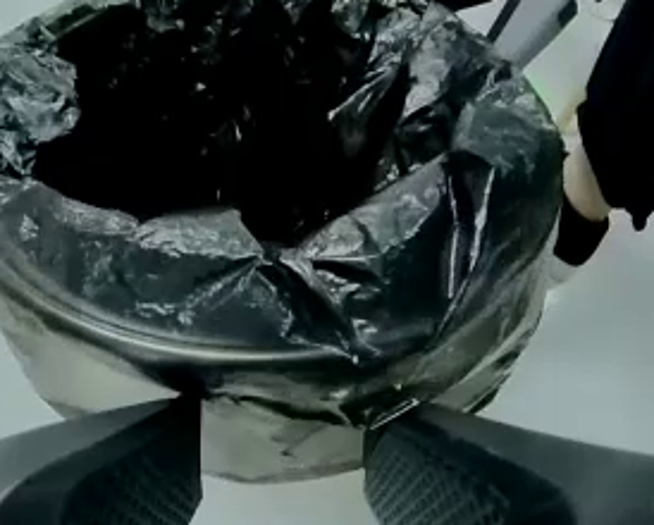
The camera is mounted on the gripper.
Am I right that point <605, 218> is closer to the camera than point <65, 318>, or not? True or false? false
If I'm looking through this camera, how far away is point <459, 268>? 9.0 cm
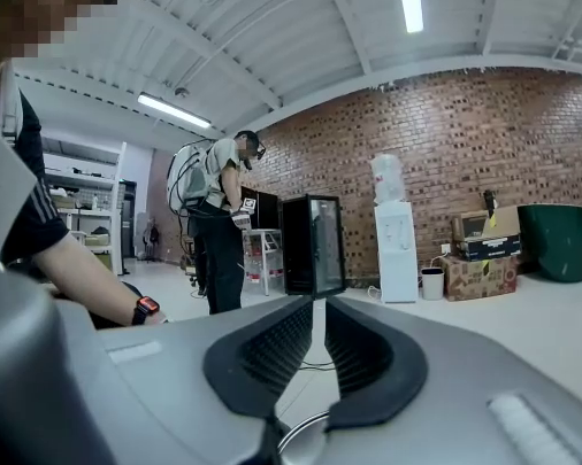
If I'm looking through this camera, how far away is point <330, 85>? 189.3 cm
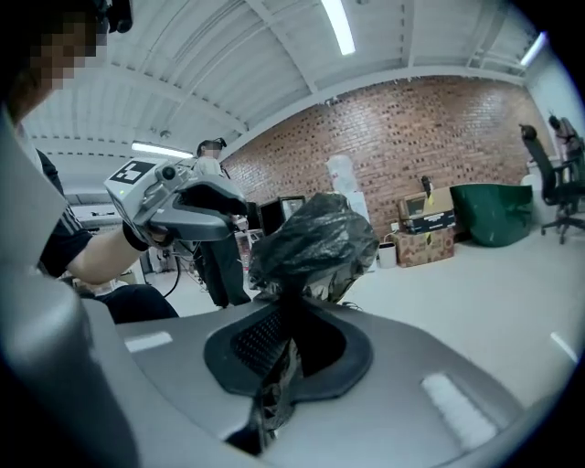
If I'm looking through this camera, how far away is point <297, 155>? 192.7 cm
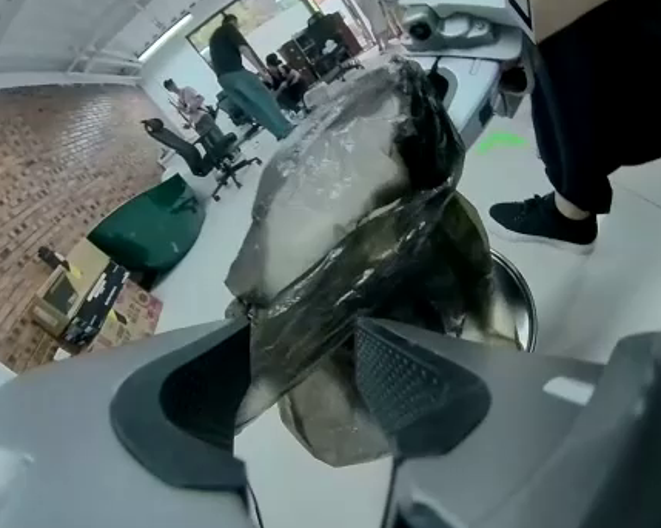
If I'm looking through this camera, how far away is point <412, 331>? 8.4 cm
